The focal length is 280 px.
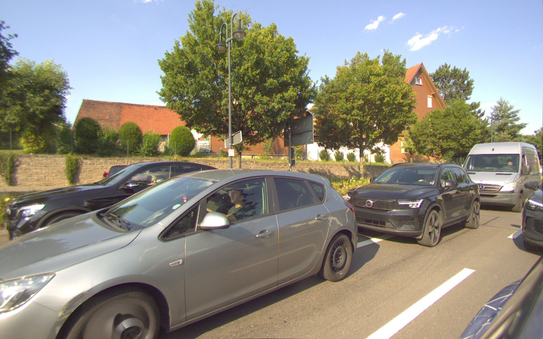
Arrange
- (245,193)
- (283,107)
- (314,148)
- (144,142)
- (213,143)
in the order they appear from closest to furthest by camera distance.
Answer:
1. (245,193)
2. (283,107)
3. (144,142)
4. (213,143)
5. (314,148)

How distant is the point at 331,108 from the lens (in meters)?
18.3

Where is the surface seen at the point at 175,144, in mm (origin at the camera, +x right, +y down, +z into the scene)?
(-7289, -1655, 22218)

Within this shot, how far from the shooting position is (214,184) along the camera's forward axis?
108 inches

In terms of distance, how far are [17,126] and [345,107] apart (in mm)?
23997

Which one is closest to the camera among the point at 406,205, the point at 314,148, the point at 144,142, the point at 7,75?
the point at 406,205

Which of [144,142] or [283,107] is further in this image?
[144,142]

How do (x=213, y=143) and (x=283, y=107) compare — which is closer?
(x=283, y=107)

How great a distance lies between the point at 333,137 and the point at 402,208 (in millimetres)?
13428

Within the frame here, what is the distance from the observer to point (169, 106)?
13.9m

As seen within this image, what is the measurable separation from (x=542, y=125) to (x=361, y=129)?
3745 centimetres

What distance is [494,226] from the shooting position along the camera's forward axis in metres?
7.26

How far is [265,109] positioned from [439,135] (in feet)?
58.8

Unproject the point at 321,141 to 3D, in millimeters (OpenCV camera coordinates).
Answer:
(4025, -1758, 21092)

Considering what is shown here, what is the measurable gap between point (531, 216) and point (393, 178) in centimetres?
304

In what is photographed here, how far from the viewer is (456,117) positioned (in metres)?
22.3

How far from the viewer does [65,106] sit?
65.9 ft

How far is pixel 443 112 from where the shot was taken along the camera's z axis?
24.5m

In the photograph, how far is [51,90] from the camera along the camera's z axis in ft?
64.8

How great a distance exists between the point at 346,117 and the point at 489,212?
9.32 metres

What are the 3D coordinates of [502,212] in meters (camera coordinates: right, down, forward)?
(8.10, 1.53, 9.67)

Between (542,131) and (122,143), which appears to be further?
(542,131)

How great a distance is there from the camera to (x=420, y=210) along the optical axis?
5.38 m
